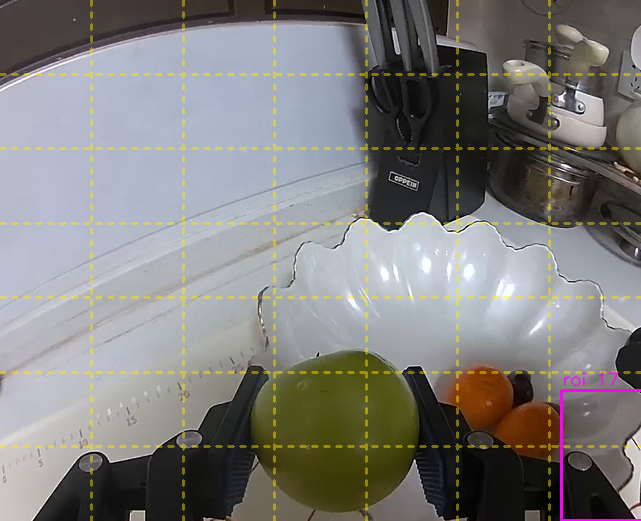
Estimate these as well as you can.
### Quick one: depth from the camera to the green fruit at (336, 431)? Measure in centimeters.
That's 7.2 cm.

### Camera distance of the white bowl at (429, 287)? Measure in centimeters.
Estimated at 30.5 cm.

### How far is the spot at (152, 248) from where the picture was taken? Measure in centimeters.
Its depth is about 32.1 cm.

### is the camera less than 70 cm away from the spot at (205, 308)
Yes.

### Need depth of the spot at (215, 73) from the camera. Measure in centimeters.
28.0 cm from the camera.

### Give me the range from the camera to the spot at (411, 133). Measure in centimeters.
35.5 cm or so.

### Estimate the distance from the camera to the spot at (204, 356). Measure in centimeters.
27.4 cm or so.

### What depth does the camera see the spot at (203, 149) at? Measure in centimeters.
The spot at (203, 149) sits about 31.3 cm away.

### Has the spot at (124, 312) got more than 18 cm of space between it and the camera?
Yes.

